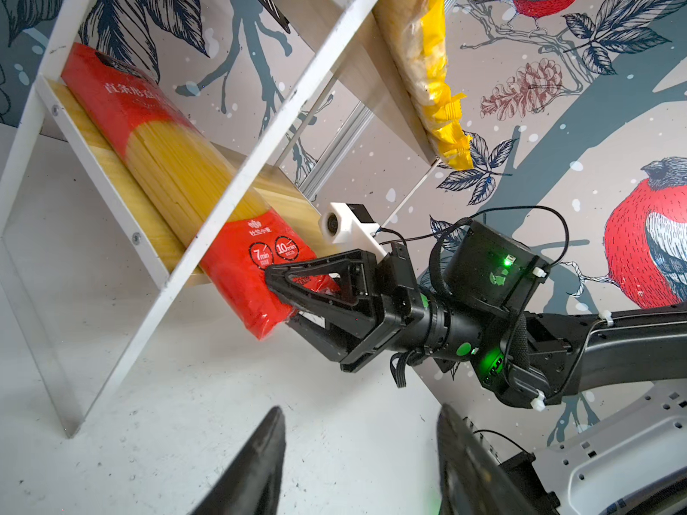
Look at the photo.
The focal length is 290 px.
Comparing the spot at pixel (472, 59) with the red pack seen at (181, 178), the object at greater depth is the spot at pixel (472, 59).
